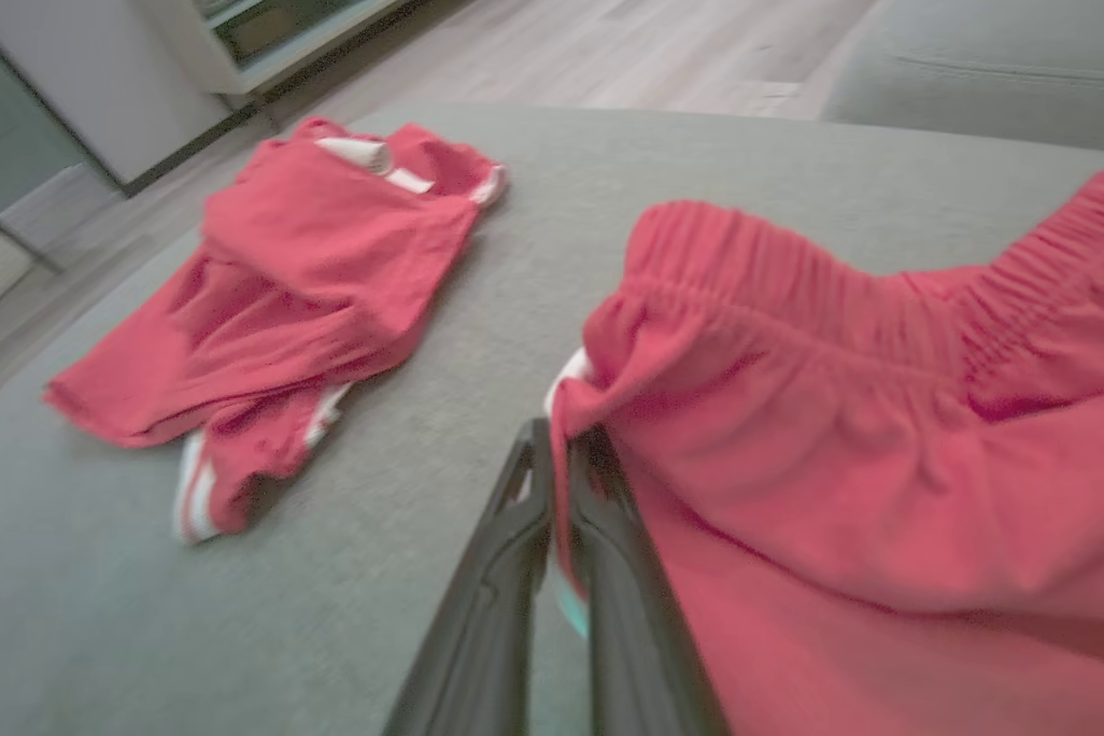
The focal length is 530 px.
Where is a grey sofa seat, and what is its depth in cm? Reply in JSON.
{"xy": [1077, 54], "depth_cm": 28.8}
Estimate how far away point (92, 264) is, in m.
1.474
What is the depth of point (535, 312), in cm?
20.9
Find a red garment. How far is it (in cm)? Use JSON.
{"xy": [283, 317], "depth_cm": 21.7}
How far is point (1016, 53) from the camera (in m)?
0.306
